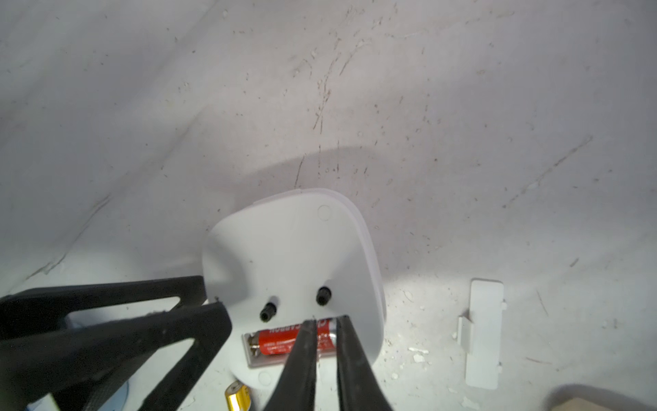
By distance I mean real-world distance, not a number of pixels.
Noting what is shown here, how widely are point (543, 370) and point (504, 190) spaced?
0.096 m

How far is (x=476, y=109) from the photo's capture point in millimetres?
133

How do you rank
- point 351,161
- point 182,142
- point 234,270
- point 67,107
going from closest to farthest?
point 234,270
point 351,161
point 182,142
point 67,107

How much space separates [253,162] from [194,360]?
10.7 centimetres

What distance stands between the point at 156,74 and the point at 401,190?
0.194 metres

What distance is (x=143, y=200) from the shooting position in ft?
0.576

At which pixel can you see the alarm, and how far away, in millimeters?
(295, 256), 112 millimeters

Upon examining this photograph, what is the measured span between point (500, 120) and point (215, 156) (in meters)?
0.181

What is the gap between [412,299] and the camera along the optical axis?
14.0cm

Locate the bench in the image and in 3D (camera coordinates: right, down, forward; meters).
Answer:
(141, 106), at (-0.139, -0.067, 0.175)

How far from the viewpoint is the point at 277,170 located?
0.155m

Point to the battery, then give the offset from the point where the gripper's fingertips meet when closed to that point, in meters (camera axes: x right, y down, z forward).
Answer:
(278,337), offset (-0.023, 0.012, 0.018)

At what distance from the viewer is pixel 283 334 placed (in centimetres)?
11.3

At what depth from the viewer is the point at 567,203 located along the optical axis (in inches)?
4.91

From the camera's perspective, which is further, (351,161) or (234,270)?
(351,161)

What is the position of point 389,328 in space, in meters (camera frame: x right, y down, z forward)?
(0.041, 0.074, 0.143)

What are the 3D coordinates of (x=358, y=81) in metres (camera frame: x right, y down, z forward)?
(0.022, -0.070, 0.144)

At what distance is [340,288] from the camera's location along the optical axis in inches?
4.27

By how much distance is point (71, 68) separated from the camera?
0.614 feet

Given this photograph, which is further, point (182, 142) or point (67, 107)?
point (67, 107)
